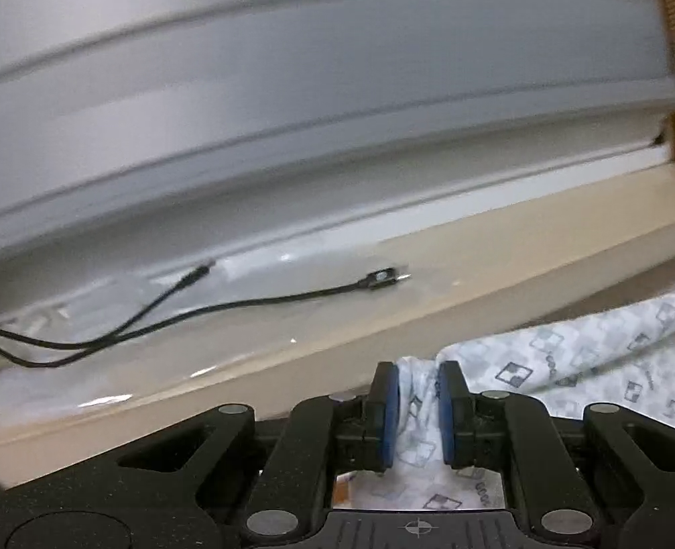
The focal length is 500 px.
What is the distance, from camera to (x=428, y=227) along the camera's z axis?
380 mm

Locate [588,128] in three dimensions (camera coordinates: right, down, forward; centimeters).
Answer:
(22.5, -13.3, 40.1)

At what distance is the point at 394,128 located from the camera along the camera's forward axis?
327 mm

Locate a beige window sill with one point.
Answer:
[576,258]

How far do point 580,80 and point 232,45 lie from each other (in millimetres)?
280

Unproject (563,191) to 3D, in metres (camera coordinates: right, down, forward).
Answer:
(0.199, -0.073, 0.410)

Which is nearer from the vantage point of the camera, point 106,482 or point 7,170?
point 106,482

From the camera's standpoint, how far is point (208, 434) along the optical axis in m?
0.089

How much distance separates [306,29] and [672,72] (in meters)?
0.364

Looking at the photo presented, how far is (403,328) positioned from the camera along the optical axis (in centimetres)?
24.7

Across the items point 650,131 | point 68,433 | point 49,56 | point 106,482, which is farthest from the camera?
point 650,131

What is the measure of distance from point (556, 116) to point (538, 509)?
366 millimetres

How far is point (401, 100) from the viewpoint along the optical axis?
327 millimetres

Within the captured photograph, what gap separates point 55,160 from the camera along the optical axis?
277mm

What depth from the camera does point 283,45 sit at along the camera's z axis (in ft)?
0.976

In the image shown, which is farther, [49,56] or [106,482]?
[49,56]

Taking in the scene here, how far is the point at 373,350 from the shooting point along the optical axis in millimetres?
246

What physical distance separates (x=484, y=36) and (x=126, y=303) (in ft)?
1.020
